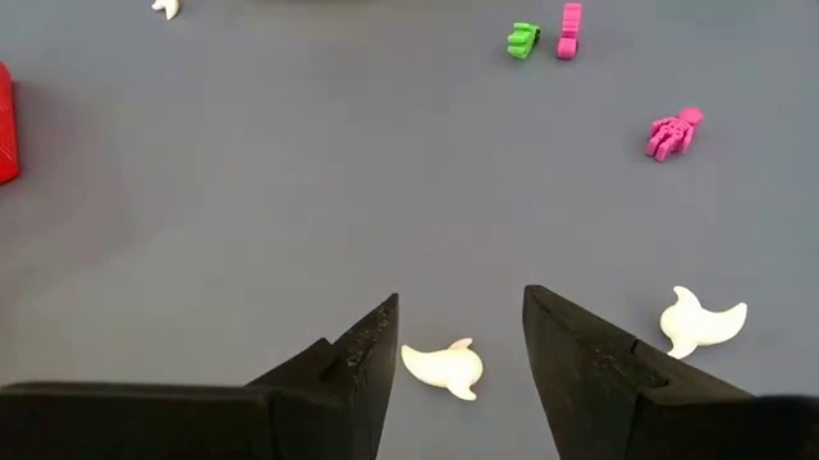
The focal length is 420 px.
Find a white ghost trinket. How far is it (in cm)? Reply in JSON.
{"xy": [447, 368], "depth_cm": 14.9}
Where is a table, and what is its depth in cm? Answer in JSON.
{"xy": [321, 180], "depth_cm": 21.9}
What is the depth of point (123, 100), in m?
0.27
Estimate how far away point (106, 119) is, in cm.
26.4
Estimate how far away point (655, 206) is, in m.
0.19
